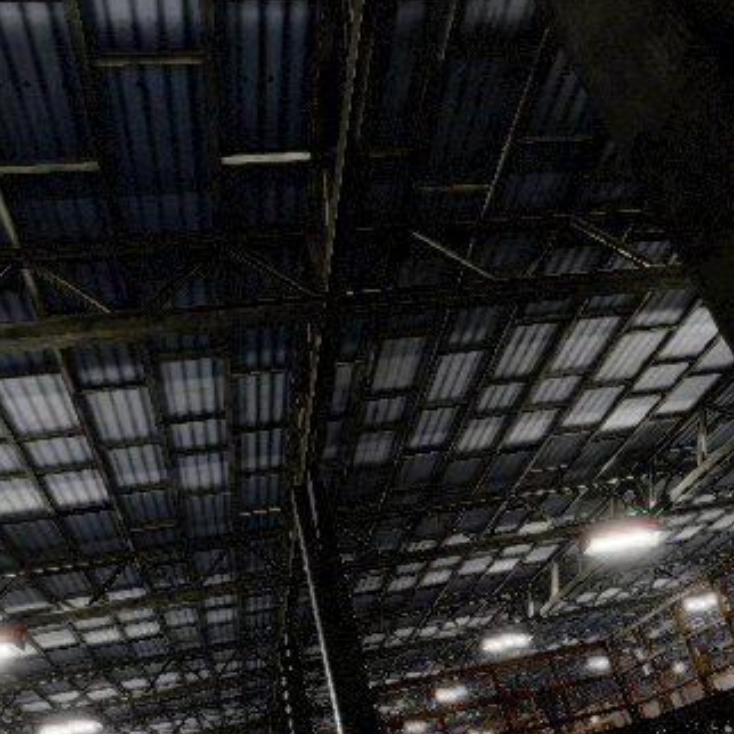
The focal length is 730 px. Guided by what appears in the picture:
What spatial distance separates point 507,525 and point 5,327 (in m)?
12.8

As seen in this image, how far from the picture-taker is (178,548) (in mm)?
13214

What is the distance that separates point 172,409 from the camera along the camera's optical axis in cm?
989

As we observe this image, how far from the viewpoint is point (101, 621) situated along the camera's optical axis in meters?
16.0

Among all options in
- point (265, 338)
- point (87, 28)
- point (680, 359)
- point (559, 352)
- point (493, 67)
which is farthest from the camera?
point (680, 359)

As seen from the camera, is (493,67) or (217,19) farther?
(493,67)

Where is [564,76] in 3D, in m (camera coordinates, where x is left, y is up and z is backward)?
(-1.79, 2.57, -7.11)

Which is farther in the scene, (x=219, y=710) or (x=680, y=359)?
(x=219, y=710)

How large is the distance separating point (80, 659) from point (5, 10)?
54.7ft

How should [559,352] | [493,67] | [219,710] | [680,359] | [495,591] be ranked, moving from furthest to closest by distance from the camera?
[219,710], [495,591], [680,359], [559,352], [493,67]

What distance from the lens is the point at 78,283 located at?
7.70 meters

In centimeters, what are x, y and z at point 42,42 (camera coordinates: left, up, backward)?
(241, 235, -575)

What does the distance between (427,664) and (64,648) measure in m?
16.2

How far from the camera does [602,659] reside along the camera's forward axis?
2798cm

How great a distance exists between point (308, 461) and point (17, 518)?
5244 millimetres

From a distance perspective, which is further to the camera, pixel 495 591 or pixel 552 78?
pixel 495 591

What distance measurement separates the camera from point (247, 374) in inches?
375

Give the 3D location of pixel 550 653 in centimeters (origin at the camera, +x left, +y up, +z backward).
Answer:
(-295, -465, -1125)

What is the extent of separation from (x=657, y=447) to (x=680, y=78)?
14.0 m

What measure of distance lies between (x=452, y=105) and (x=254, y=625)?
50.9 feet

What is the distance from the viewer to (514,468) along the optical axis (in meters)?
14.1

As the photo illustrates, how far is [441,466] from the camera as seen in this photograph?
13.1m

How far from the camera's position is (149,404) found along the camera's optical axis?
9.68 m
